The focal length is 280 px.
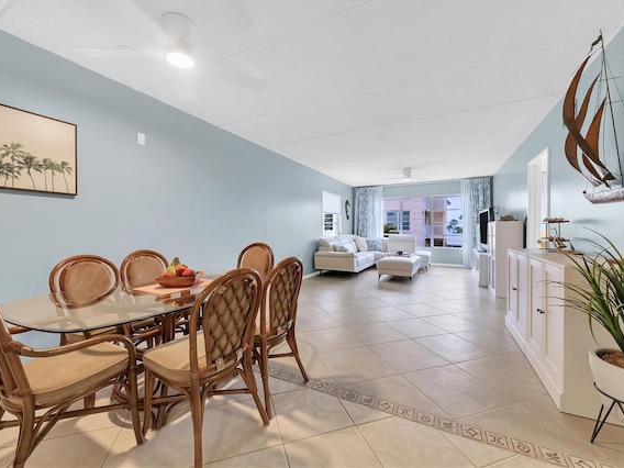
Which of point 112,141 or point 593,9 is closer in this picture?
point 593,9

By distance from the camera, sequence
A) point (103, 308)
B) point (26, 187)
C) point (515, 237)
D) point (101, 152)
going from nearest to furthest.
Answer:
1. point (103, 308)
2. point (26, 187)
3. point (101, 152)
4. point (515, 237)

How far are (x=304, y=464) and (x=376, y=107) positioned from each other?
315 cm

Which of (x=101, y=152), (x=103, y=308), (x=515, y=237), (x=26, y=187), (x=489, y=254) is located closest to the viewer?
(x=103, y=308)

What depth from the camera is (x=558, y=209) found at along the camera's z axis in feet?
8.93

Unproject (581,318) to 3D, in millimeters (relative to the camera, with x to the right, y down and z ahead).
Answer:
(1591, 495, 1632)

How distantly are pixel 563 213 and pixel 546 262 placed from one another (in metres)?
1.11

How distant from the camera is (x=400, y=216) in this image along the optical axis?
347 inches

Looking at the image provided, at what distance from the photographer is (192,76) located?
8.08ft

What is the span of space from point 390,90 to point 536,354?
8.46 feet

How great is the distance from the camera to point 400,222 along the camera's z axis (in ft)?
29.0

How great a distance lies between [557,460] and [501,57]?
8.61 ft

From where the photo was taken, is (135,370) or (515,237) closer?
(135,370)

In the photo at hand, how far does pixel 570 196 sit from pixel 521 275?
82 cm

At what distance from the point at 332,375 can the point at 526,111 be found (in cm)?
349

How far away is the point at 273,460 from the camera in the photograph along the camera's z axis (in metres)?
1.34

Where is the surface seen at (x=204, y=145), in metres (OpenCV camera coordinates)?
(-1.37, -1.14, 3.53)

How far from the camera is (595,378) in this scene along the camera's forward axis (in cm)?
141

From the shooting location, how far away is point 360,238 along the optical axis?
7811 millimetres

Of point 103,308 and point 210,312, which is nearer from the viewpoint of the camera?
point 210,312

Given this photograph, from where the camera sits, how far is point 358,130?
3.81m

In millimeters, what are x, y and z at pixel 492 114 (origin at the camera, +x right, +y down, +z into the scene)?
(2116, -1398, 3232)

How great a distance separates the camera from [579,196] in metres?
2.33
